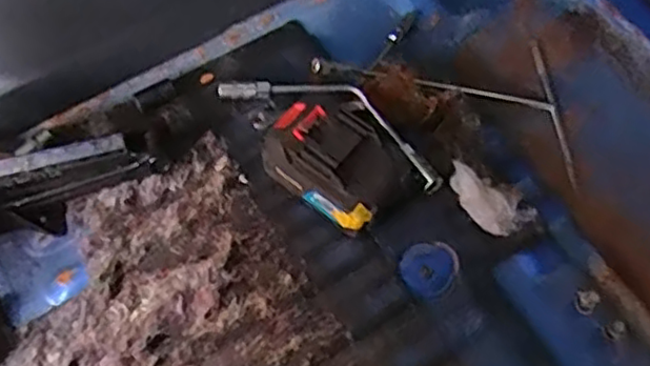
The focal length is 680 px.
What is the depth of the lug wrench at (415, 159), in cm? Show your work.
Edges: (219, 83), (440, 185)
Physical size across the line of sight ≈ 23.3 cm
Size in the image = sqrt((440 - 219)^2 + (185 - 83)^2) = 243 px
Distance = focal length * physical size / size in the image = 680 * 23.3 / 243 = 65.2 cm
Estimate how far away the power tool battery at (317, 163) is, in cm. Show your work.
Edges: (279, 116), (395, 196)
Physical size across the line of sight ≈ 12.3 cm
Size in the image = sqrt((395 - 279)^2 + (196 - 116)^2) = 141 px
Distance = focal length * physical size / size in the image = 680 * 12.3 / 141 = 59.3 cm
